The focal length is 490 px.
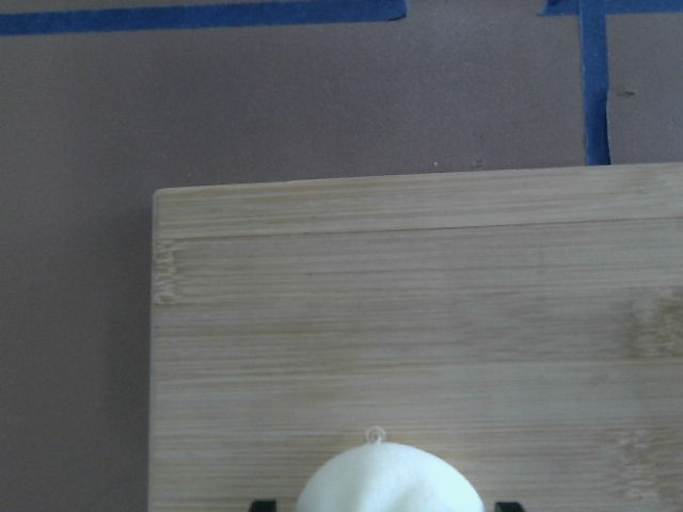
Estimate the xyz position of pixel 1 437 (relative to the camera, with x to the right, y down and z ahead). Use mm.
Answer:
(-130, 70, 186)

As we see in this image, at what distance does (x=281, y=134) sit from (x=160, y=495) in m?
0.135

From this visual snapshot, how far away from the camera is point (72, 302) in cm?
19.0

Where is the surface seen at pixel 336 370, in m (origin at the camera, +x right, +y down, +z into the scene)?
(-0.002, 0.039, 0.165)

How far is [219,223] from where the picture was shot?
0.570ft

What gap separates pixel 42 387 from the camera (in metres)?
0.187

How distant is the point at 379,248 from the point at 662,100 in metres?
0.122

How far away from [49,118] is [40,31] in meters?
0.039

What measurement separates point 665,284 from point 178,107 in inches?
7.40

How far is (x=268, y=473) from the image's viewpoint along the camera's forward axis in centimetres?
16.3

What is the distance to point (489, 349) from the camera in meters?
0.163

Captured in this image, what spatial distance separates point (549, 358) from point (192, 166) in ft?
0.484

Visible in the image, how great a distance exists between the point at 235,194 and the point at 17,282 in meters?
0.097

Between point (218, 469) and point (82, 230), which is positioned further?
point (82, 230)

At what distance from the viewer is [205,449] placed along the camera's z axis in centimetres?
16.5

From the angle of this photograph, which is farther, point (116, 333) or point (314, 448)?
point (116, 333)

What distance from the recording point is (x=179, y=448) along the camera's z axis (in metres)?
0.165

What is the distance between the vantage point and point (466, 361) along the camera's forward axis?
16.3 centimetres

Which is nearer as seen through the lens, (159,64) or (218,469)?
(218,469)

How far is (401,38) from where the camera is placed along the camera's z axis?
19.5cm

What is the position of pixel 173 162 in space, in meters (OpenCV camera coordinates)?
(-0.067, -0.036, 0.194)
